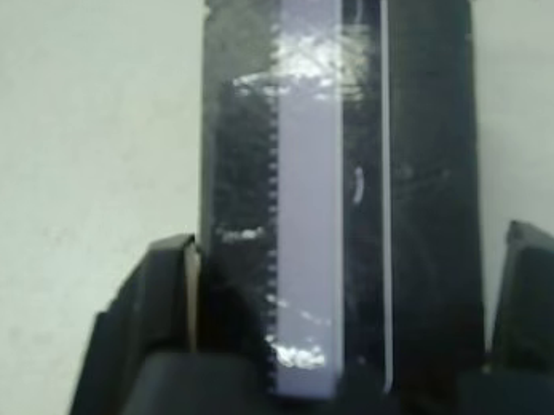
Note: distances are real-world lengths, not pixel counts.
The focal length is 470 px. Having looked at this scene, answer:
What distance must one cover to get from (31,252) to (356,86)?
10.3cm

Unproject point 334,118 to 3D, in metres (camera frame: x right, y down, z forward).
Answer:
(0.011, -0.017, 0.095)

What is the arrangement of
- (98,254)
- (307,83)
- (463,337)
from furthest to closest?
(98,254) > (307,83) > (463,337)

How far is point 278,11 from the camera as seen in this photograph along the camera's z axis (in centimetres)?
10.9

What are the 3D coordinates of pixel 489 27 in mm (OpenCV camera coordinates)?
(73, -62, 167)

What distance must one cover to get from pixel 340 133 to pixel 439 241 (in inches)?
1.12

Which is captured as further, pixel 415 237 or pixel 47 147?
pixel 47 147

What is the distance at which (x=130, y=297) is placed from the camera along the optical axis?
84mm

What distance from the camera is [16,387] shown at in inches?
4.74

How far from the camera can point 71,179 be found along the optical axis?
15.2 centimetres

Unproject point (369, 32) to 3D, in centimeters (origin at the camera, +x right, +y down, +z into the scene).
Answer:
(1.9, -3.5, 10.0)

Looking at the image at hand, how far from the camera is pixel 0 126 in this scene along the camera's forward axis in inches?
6.51

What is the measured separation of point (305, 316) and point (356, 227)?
1.9 centimetres

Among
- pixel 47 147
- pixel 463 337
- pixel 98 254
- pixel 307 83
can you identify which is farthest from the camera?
pixel 47 147

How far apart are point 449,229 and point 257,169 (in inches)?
1.56

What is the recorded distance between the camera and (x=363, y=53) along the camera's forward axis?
98 mm

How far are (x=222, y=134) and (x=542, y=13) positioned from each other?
0.133 m

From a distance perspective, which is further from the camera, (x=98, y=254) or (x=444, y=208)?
(x=98, y=254)

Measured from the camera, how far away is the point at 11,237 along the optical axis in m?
0.143

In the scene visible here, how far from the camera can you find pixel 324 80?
0.324ft

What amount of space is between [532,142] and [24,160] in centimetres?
15.6

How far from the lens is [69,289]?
133 mm

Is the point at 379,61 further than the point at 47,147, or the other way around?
the point at 47,147
